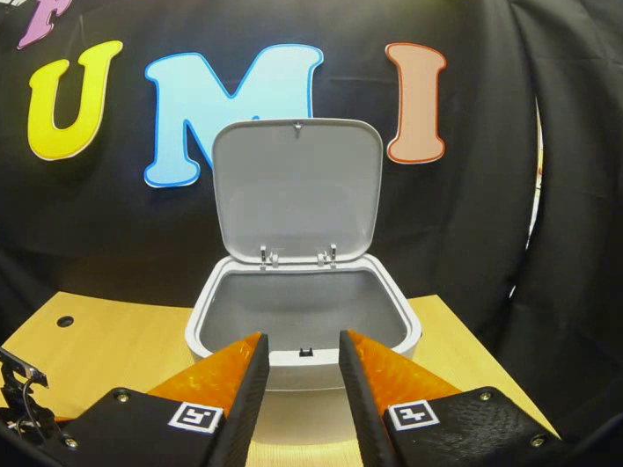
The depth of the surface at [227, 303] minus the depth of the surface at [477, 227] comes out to -26 cm.
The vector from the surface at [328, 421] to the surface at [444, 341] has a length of 31 cm.
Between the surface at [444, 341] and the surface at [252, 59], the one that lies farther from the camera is the surface at [444, 341].
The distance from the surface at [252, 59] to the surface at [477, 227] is 64 cm.
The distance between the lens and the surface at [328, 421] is 34 cm.
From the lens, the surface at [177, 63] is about 38 cm away.
